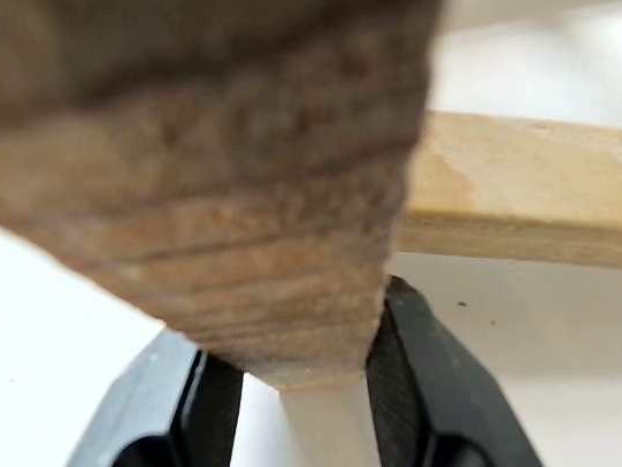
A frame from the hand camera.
Query: How far away from the viewer does the surface at x=353, y=336 sit? Roughly is fine. Don't use digits.
Result: Three inches.
Query: Is the seat board @ x=209, y=135 in front of the surface at x=317, y=405, as seen from the camera? Yes or no?
Result: Yes.
Query: Order the surface at x=328, y=388 and the surface at x=237, y=360 by distance to the camera: which is closest?
Result: The surface at x=237, y=360.
Query: Measure the straight-line distance from the surface at x=252, y=90 to the surface at x=237, y=360. Roughly is fine. Don't use digits.
Result: Two inches.
Query: The surface at x=115, y=91 is less than 0.81 inches from camera, true? Yes or no?
Result: No.
